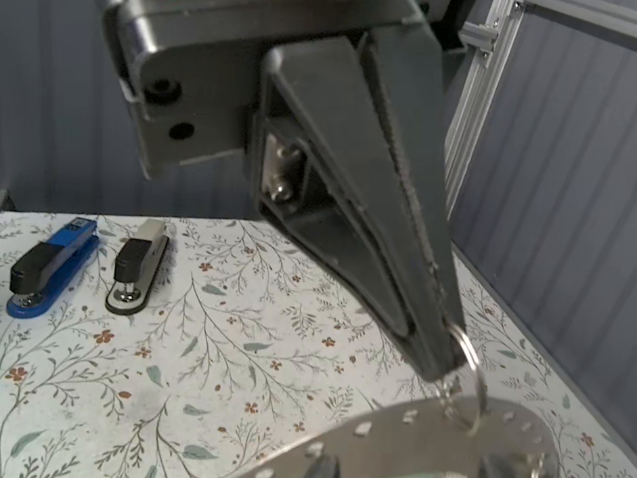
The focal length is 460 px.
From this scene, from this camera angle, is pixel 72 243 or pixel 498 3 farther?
pixel 498 3

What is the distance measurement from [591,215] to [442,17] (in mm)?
614

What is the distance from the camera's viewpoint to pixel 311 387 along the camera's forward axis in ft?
1.79

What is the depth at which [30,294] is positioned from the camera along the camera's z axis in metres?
0.55

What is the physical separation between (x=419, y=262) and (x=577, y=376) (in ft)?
2.28

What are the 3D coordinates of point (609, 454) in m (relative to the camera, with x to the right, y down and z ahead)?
(0.370, 0.259, 0.528)

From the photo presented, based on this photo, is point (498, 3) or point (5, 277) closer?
point (5, 277)

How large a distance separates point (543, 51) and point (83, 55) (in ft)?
2.29

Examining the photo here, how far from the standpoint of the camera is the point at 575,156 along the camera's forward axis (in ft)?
2.14

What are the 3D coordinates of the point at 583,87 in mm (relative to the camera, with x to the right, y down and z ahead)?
(414, -223, 639)

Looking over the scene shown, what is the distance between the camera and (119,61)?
111 mm

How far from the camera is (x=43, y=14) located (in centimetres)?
65.5

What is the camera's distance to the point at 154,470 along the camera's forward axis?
44.5 centimetres

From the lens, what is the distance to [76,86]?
705 millimetres

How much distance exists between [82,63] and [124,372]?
1.340 ft

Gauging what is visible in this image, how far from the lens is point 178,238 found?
0.73 metres

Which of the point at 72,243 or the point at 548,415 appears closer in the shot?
the point at 548,415

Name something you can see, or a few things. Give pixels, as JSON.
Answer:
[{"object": "small split ring", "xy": [470, 380]}]
